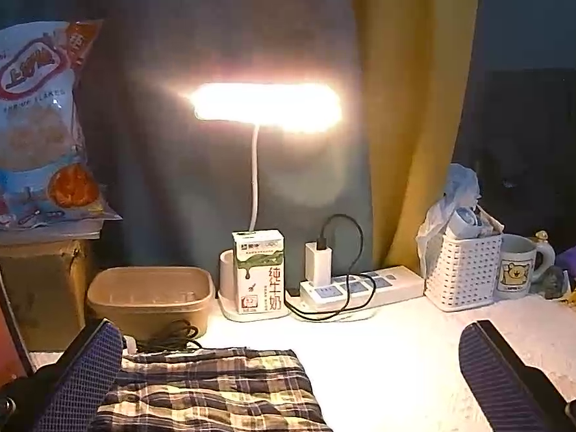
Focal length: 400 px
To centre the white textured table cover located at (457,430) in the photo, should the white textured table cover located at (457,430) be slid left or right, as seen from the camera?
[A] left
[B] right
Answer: [A]
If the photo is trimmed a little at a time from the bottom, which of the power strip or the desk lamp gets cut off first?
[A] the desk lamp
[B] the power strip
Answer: [B]
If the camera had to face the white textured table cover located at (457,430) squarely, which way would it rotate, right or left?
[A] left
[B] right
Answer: [B]
